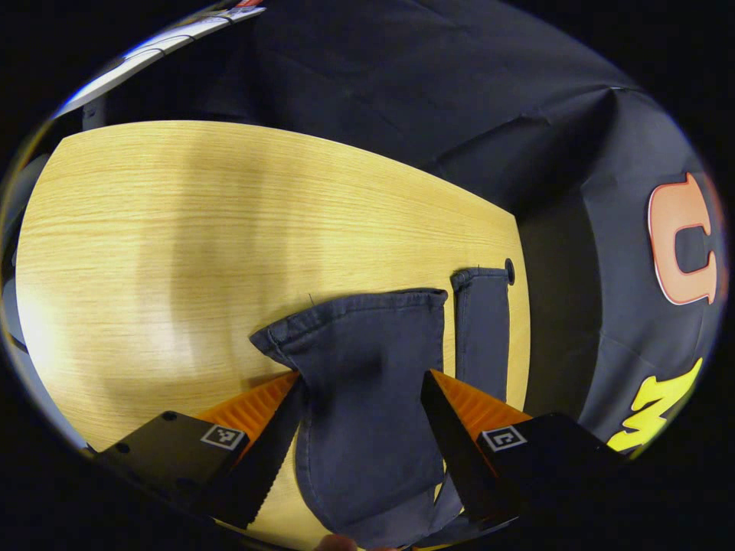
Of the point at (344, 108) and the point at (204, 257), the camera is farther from the point at (344, 108).
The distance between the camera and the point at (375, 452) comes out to 15.7 centimeters.
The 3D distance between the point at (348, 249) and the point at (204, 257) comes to 10.6 centimeters.
